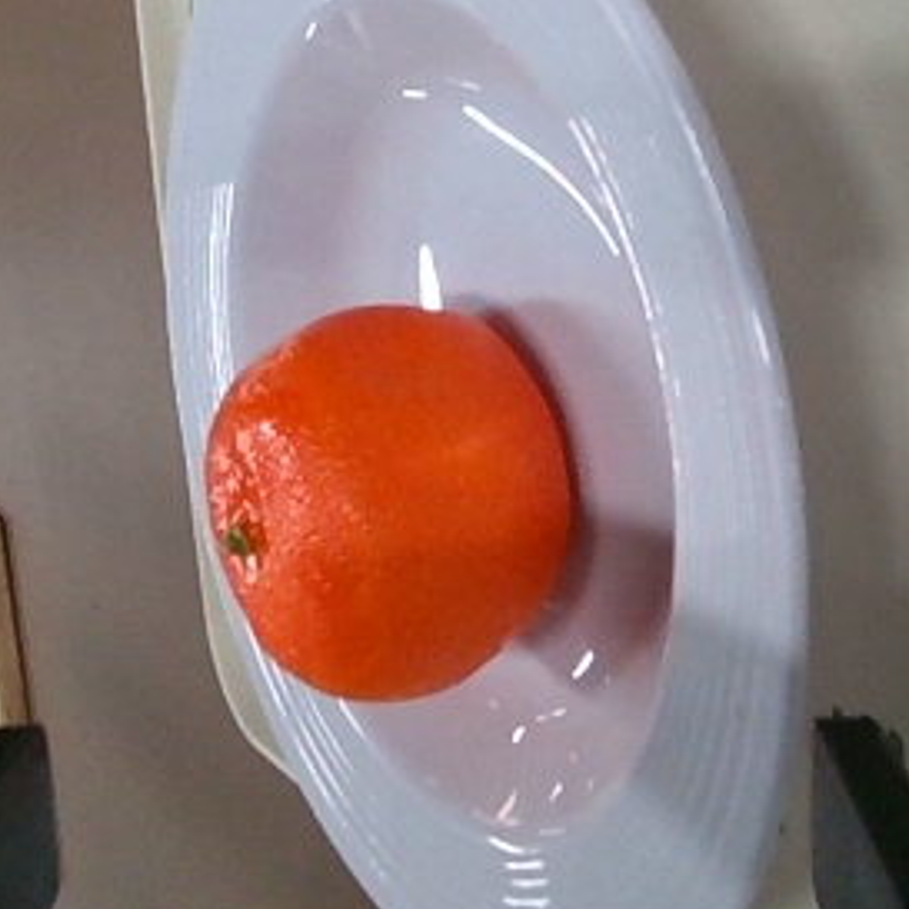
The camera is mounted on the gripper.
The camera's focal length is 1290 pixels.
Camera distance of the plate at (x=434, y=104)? ~26cm
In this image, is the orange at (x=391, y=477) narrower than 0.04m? no
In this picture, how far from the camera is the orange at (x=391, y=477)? ~22cm
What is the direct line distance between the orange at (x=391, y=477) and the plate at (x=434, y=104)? ~8cm
